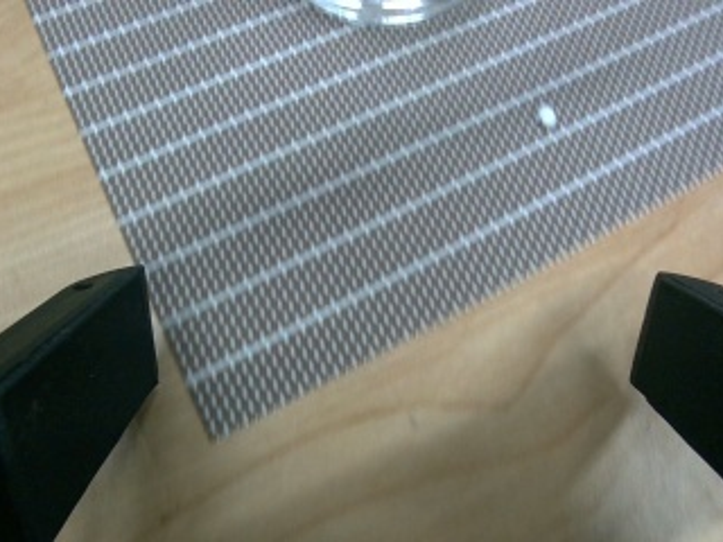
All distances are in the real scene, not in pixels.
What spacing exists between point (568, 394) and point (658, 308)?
0.027 metres

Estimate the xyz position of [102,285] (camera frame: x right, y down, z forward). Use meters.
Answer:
(-0.039, 0.002, 0.073)

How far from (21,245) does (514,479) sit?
112 millimetres

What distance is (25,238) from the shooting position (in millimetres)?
103

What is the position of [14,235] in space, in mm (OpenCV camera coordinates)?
(-76, -8, 103)

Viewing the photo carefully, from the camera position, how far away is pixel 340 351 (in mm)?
99

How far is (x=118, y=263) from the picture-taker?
10.3cm

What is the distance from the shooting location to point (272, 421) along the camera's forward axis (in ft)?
0.308

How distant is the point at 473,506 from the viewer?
0.091 meters

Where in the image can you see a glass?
(382, 12)

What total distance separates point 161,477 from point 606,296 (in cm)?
9.7

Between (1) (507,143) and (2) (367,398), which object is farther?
(1) (507,143)

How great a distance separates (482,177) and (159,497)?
0.309 ft

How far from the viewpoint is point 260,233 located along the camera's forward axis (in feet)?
0.348

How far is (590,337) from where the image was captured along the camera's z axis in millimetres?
103

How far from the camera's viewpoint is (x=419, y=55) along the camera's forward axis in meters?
0.124

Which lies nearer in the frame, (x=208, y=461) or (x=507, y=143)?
(x=208, y=461)

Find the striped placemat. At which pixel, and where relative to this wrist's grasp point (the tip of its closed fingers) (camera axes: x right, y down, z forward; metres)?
[412,190], offset (0.004, -0.025, -0.001)
